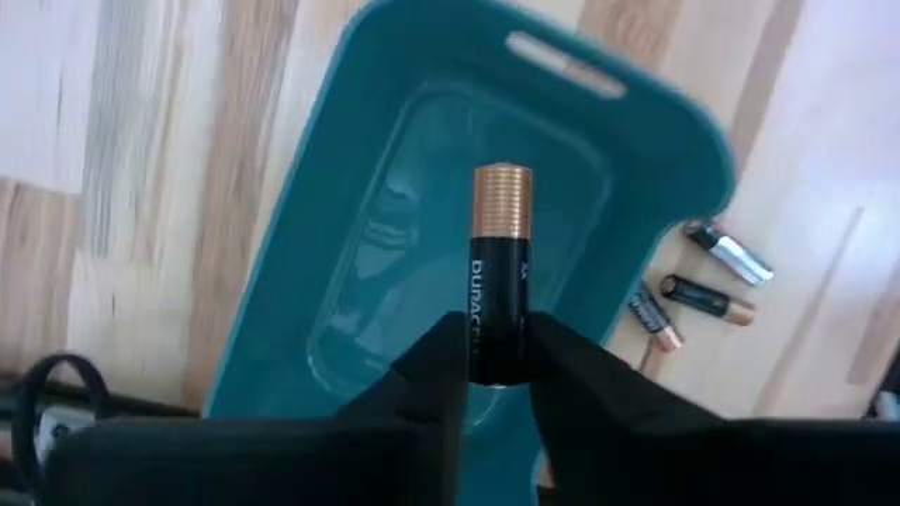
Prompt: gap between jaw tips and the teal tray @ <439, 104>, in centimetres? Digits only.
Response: 15.3

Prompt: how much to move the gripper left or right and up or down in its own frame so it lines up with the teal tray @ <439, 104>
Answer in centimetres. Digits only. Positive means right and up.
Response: (-1.8, 5.0)

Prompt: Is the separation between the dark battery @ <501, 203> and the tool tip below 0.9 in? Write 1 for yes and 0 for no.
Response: 0

